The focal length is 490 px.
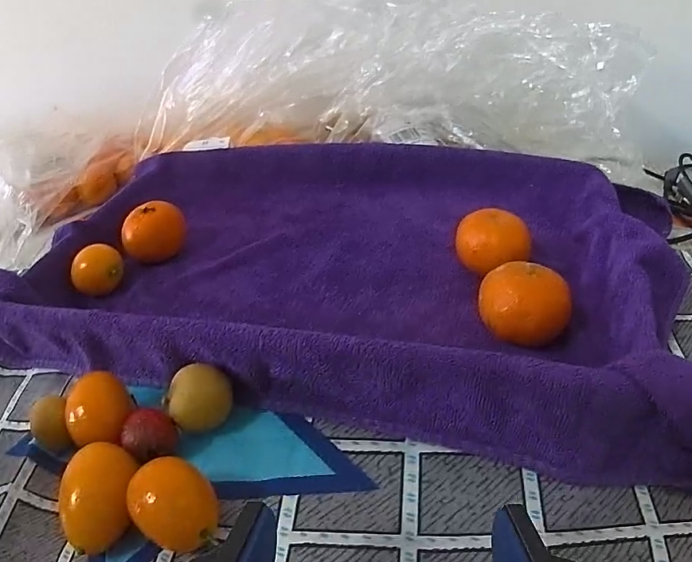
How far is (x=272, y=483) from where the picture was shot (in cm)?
16.5

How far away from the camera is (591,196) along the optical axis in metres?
0.274

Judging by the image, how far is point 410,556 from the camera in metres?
0.135

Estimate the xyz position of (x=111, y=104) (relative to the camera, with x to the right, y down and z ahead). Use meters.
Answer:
(-0.264, -0.213, 0.492)

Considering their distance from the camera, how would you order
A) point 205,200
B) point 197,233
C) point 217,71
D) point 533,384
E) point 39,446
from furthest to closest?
point 217,71
point 205,200
point 197,233
point 39,446
point 533,384

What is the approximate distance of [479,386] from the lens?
155mm

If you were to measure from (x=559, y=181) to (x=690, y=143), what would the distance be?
0.887 feet

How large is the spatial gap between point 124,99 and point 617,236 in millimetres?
501

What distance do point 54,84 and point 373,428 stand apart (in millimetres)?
560

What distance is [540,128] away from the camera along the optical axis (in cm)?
38.4

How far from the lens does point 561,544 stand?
0.129 meters

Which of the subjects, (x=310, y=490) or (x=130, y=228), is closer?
(x=310, y=490)

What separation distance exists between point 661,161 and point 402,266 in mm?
361

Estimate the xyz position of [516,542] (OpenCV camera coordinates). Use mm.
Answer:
(35, 53, 86)

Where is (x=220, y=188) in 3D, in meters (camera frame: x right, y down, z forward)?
(-0.095, -0.073, 0.363)

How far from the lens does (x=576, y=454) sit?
0.479 ft

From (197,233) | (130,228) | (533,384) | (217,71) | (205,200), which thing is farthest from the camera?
(217,71)

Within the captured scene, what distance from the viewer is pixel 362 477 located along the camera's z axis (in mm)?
163

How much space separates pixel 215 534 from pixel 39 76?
1.903 ft

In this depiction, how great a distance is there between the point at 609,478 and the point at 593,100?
32.8cm

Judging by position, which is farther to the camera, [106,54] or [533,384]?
[106,54]

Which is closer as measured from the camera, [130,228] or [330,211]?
[130,228]

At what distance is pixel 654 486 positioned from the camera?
140 millimetres
